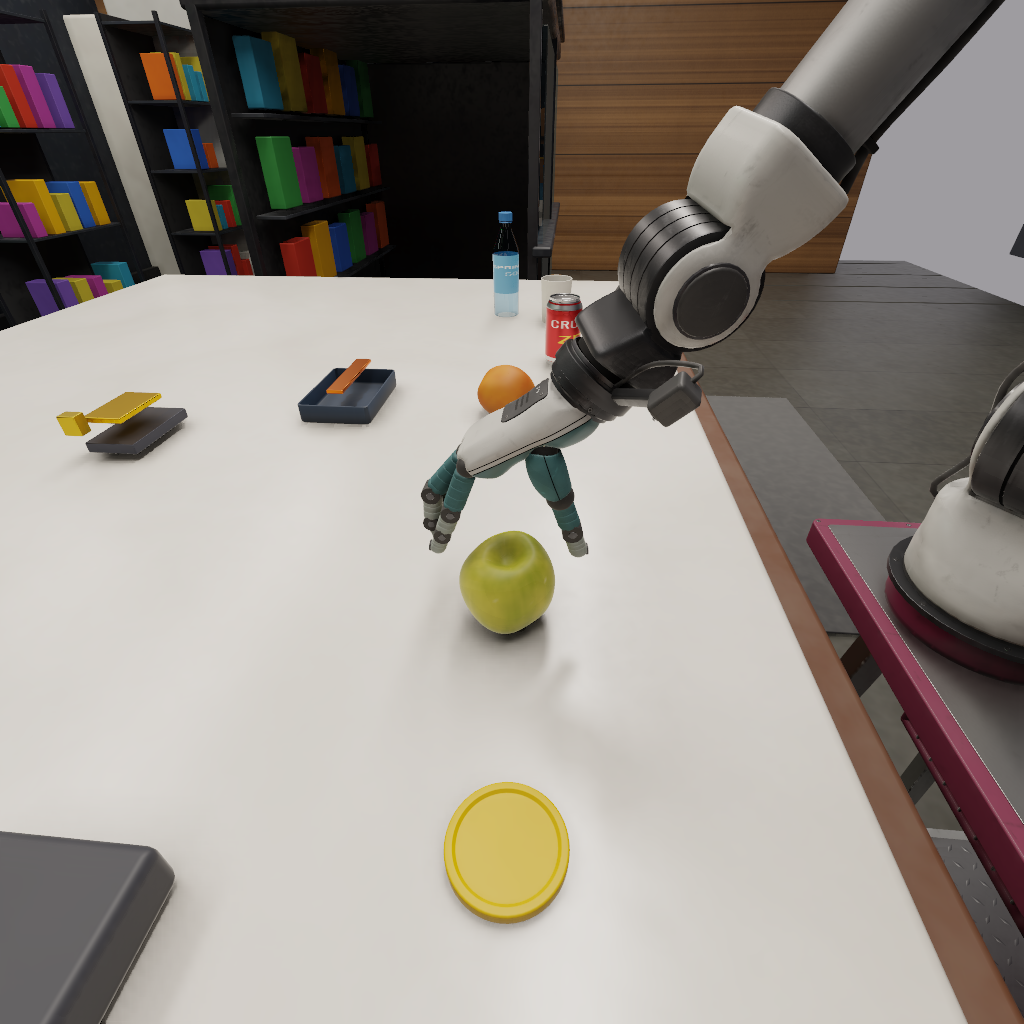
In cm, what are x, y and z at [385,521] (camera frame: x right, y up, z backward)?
(-14.4, -1.1, -61.4)

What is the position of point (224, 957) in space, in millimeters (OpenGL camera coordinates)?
(-154, -239, -289)

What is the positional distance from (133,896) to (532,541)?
1.068 feet

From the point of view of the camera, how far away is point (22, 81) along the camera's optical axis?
140.89 inches

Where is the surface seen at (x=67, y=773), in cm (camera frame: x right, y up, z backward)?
(-30.7, -18.1, -37.3)

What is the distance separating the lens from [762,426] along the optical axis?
275.6 centimetres

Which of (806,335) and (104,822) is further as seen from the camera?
(806,335)

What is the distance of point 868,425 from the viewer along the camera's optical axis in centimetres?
278.6

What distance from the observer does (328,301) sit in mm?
1433

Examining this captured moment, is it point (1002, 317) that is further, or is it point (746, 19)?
point (746, 19)

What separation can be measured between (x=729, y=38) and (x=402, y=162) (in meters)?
3.497

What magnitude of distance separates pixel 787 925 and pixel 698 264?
1.213ft

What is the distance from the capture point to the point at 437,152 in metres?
3.488

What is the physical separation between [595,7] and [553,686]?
633.9cm

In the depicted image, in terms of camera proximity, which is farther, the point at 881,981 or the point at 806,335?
the point at 806,335

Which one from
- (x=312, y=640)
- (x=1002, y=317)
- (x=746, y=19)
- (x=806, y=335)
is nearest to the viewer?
(x=312, y=640)

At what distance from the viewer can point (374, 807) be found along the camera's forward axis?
35.3cm

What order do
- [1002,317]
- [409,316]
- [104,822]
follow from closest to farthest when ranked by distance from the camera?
1. [104,822]
2. [409,316]
3. [1002,317]

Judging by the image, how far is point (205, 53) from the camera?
192.1 cm

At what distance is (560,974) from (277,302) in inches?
60.54

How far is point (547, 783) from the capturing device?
36.5 centimetres

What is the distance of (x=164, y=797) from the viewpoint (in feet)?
1.177

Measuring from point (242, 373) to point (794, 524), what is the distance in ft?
6.337
